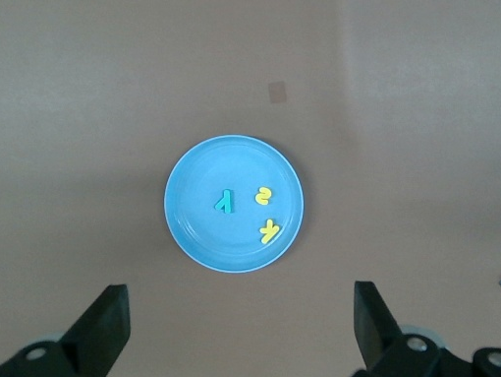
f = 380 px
What's the minimum gripper opening that fits around the blue plate?
Options: 19.8cm | 13.7cm

19.8cm

